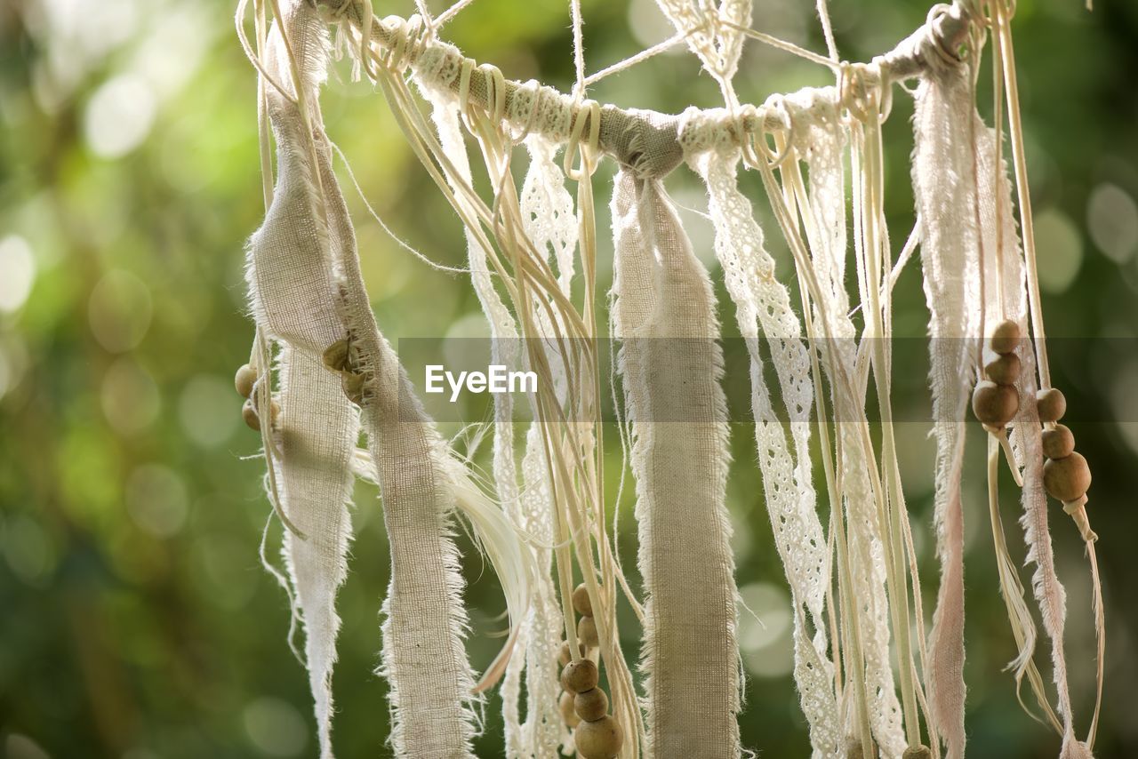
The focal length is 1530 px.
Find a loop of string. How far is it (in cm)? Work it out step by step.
Pixel: (575, 140)
Edge pixels: (576, 181), (590, 100)
Size in pixels = √((590 − 576)² + (181 − 100)²) = 82 px
Real size ≈ 2.5 cm
Depth = focal length × real size ÷ size in pixels = 1530 × 2.5 ÷ 82 = 46.6 cm
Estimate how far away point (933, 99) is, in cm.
44.3
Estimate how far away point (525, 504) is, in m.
0.476
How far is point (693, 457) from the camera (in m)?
0.465
